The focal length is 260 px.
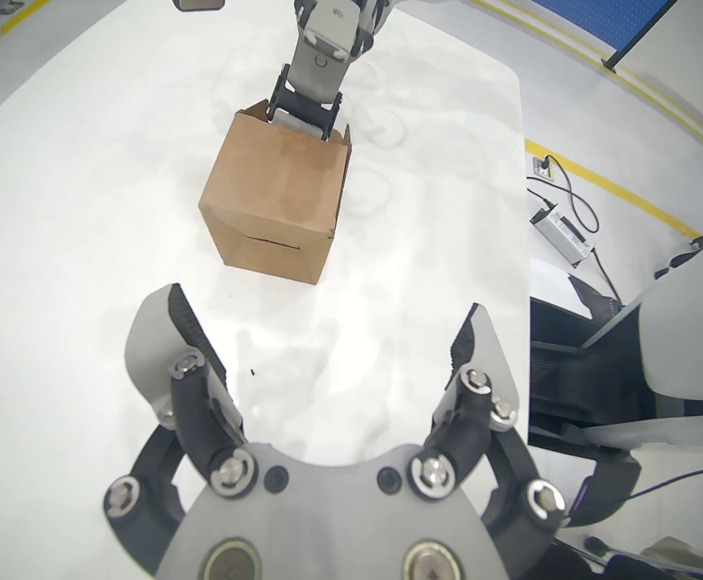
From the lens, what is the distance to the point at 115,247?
0.203m

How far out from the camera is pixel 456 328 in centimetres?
25.1

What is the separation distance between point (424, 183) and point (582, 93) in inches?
106.48

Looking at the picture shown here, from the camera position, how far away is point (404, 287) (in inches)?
9.93

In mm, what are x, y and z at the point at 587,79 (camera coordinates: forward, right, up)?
(1915, 2062, 1762)

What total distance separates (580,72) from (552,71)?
0.466 metres

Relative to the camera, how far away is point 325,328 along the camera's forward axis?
0.726ft

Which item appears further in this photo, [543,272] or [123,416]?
[543,272]

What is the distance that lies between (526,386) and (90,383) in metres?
0.360

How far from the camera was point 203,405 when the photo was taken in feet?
0.242

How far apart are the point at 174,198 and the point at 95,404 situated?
0.171 m

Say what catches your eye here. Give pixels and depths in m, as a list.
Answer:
- power brick (561, 236): 1.144 m

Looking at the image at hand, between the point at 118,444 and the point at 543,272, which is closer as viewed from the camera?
the point at 118,444

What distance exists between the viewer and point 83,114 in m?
0.236

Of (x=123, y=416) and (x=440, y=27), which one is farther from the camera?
(x=440, y=27)

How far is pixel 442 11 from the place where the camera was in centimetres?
173.0

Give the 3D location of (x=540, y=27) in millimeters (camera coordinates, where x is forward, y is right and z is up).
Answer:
(1985, 1753, 2292)

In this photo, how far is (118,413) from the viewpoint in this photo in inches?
6.56
